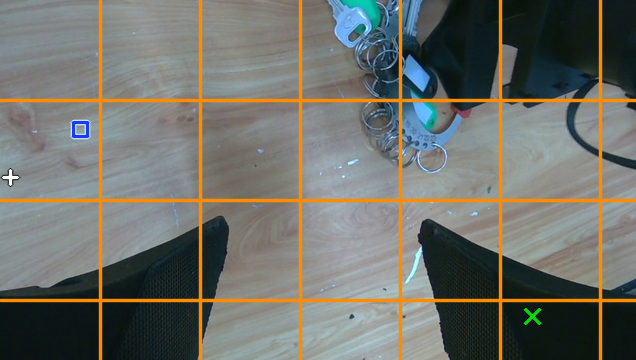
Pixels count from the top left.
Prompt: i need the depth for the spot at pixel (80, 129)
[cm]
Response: 19.9 centimeters

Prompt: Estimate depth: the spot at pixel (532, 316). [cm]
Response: 6.7 centimeters

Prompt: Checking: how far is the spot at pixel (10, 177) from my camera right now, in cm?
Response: 19.3 centimeters

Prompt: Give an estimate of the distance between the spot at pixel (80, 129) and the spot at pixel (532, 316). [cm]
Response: 24.4 centimeters

